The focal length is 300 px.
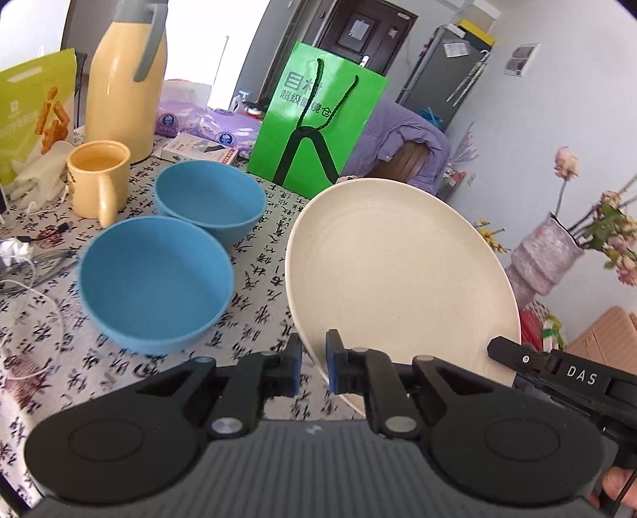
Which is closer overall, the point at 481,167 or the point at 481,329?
the point at 481,329

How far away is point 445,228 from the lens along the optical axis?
0.785ft

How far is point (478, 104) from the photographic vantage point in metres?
1.975

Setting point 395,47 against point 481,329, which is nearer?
point 481,329

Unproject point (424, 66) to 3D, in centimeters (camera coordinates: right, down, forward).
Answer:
(104.8, -191.5, 225.5)

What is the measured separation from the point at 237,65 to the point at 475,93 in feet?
7.138

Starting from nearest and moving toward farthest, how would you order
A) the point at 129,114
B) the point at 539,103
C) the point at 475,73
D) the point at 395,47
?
the point at 129,114 → the point at 539,103 → the point at 475,73 → the point at 395,47

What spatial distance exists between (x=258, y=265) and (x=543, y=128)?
1612 mm

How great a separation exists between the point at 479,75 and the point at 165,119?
2.899 metres

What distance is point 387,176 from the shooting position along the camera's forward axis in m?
1.127

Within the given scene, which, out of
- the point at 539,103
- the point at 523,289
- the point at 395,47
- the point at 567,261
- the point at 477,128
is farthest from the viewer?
the point at 395,47

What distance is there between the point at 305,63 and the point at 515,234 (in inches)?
47.71

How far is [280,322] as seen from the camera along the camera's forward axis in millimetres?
342

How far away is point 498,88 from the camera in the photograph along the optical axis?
1675 millimetres

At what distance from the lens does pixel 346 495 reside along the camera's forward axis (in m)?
0.039

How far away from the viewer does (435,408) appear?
0.069m

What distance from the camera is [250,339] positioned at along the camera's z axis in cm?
30.9

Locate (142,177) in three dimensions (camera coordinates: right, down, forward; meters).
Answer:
(-0.283, -0.145, 0.415)

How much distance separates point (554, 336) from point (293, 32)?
3.980m

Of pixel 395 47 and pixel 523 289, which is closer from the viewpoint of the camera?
pixel 523 289

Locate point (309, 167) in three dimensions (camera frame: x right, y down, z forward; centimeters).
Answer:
(-1.0, -17.9, 52.6)

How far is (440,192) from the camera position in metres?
1.921

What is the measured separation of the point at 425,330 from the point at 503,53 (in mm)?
2825
